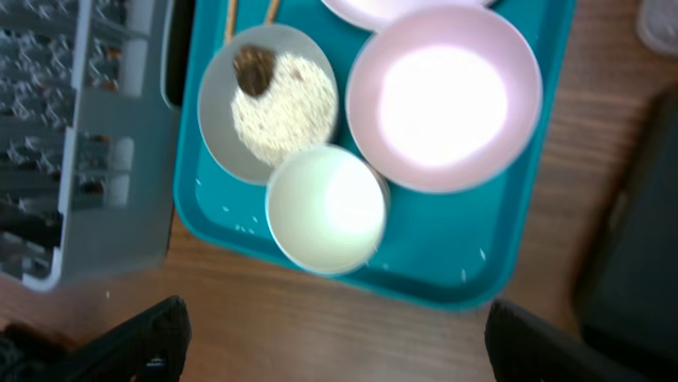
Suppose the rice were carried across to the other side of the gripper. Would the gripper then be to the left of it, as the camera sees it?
yes
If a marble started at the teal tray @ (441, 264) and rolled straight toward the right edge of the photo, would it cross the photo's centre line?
no
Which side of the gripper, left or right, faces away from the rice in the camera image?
right
